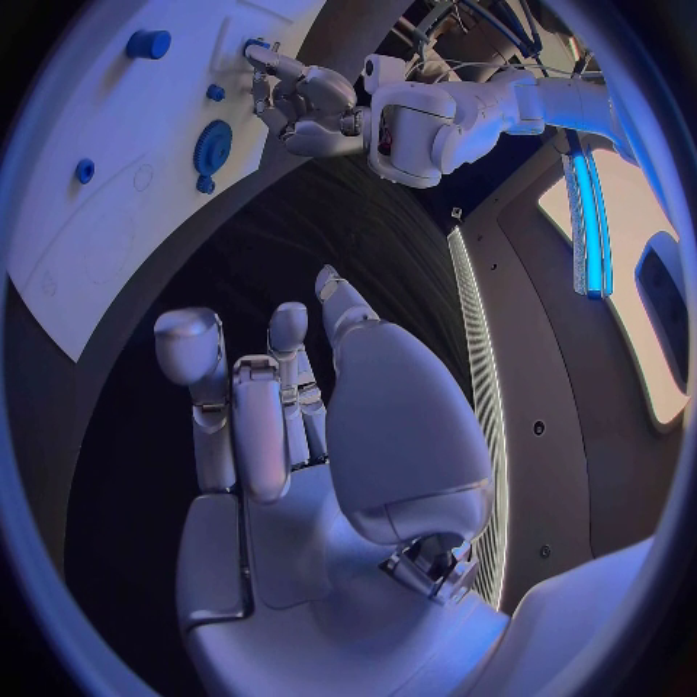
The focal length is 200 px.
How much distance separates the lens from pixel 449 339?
1.400m

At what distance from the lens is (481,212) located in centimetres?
212.5

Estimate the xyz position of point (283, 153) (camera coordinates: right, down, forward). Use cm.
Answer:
(-14.4, -38.2, 37.4)

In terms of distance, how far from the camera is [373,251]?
1.179m

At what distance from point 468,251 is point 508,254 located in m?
0.609

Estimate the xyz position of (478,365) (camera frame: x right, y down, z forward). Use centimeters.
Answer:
(114.9, 11.2, 142.5)

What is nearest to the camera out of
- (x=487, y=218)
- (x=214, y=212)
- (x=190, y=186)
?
(x=190, y=186)

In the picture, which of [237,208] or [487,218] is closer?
[237,208]

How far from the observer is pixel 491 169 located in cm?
186.7

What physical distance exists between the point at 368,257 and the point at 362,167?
1.164 m

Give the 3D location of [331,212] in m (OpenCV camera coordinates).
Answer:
(-0.068, -0.654, 1.065)

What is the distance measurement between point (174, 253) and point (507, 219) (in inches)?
114.53

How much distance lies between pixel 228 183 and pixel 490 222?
2907 mm

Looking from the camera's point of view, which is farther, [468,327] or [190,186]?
[468,327]

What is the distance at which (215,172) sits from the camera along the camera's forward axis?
18.7 centimetres

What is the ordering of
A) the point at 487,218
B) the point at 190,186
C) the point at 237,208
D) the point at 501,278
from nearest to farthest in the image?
the point at 190,186, the point at 237,208, the point at 501,278, the point at 487,218

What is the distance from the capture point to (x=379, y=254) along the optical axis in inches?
47.46

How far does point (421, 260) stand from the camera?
1.596m

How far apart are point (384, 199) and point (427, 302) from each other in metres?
0.927

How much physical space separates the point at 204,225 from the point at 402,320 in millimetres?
1028

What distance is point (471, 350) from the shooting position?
5.062 ft

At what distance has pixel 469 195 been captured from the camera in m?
2.186

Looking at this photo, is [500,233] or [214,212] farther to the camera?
[500,233]
